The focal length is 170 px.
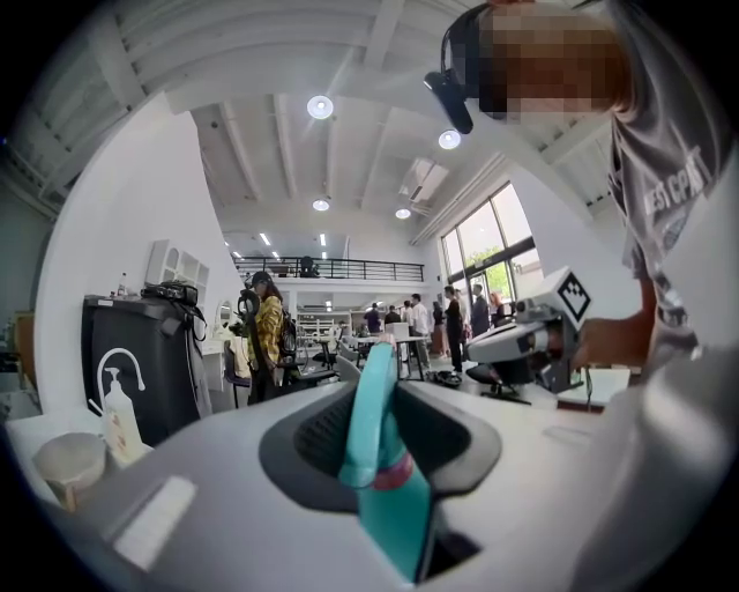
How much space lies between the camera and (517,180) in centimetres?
302.7

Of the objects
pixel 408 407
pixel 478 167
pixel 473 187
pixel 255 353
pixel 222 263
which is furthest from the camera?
pixel 473 187

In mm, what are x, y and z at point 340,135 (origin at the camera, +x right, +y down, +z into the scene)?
(-958, -4643, 4015)

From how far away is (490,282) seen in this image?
4605mm

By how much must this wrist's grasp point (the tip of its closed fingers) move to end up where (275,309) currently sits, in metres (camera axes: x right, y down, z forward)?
(-0.859, 0.080, 1.293)

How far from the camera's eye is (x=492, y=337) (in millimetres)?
200

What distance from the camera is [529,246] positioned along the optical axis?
10.736 feet

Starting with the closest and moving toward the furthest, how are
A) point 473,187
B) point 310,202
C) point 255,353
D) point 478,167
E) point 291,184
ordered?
point 255,353 < point 478,167 < point 473,187 < point 291,184 < point 310,202

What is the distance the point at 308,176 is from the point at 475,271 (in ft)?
21.984

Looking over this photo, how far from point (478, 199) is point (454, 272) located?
2.713m

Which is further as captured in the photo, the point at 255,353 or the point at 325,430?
the point at 255,353

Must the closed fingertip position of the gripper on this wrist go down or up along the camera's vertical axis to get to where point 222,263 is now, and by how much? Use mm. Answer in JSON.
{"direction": "up", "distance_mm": 684}

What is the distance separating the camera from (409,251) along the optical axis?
751.0cm

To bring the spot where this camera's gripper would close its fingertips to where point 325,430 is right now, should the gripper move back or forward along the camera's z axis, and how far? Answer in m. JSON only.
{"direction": "back", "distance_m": 0.043}

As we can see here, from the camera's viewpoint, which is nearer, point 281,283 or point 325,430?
point 325,430

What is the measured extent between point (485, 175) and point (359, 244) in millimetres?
5026

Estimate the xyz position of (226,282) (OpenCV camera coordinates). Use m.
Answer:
(-3.112, -0.244, 3.077)

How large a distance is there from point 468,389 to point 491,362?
2.626m

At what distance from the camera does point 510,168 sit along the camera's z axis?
3112 millimetres

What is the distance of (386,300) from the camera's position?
7154 millimetres

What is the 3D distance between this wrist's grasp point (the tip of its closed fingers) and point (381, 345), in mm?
20

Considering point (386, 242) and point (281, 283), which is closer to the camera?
point (281, 283)

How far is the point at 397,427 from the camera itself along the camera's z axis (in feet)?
0.312

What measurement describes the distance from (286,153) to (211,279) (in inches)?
180.91

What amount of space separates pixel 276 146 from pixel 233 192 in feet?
9.332

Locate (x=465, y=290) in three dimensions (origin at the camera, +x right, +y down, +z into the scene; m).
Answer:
(3.178, -0.113, 5.526)

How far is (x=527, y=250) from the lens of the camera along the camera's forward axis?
338.1cm
